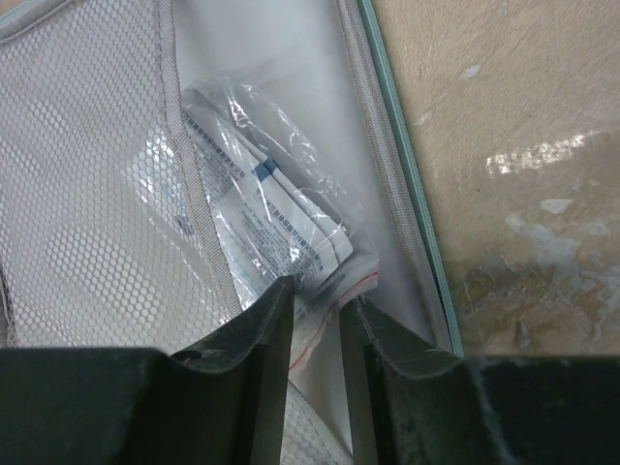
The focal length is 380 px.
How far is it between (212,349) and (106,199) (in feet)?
0.411

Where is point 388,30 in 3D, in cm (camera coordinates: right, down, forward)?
(2.7, -7.9, 14.4)

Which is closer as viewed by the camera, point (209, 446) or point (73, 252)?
point (209, 446)

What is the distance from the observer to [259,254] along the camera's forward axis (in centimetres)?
15.4

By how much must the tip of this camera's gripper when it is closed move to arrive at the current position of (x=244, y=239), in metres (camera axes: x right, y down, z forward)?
(-0.028, -0.017, 0.006)

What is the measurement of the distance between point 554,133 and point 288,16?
0.348 feet

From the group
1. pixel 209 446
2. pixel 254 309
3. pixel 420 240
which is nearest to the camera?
pixel 209 446

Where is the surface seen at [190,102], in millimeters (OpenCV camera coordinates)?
(-52, -56, 155)

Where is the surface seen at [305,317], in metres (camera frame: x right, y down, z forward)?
(-0.005, 0.031, 0.149)

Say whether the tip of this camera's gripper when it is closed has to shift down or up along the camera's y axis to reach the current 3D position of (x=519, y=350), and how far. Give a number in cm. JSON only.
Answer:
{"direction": "down", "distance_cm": 2.1}

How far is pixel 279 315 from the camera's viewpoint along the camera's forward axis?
10.4cm

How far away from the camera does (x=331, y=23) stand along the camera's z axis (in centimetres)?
14.6

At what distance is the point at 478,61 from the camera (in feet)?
0.417

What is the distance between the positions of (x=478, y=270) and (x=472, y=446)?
0.113 meters

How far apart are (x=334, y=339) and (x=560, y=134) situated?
0.345 ft

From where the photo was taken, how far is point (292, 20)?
0.149m

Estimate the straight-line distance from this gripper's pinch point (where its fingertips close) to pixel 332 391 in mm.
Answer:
44

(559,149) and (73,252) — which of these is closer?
(559,149)

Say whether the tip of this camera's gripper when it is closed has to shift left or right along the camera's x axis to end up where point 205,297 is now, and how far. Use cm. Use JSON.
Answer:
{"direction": "left", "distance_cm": 4.6}

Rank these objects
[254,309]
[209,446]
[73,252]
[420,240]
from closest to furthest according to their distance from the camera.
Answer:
[209,446], [254,309], [420,240], [73,252]

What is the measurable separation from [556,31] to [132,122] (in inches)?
6.26

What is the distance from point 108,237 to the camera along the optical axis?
0.172 m

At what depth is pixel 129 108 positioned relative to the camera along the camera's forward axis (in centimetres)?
16.1

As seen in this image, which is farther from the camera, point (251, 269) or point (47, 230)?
point (47, 230)

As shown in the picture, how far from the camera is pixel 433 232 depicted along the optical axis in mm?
144

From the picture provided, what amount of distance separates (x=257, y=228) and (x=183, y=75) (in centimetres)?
7.0

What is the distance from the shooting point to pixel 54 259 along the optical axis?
184mm
